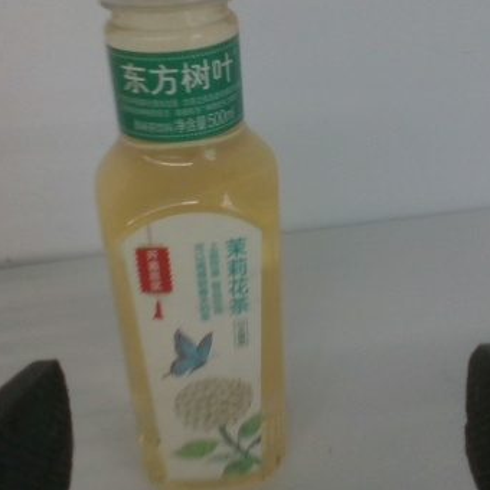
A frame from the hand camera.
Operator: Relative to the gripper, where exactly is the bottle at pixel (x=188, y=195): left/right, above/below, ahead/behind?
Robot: 0.9 inches to the left; 0.5 inches up; 3.5 inches forward
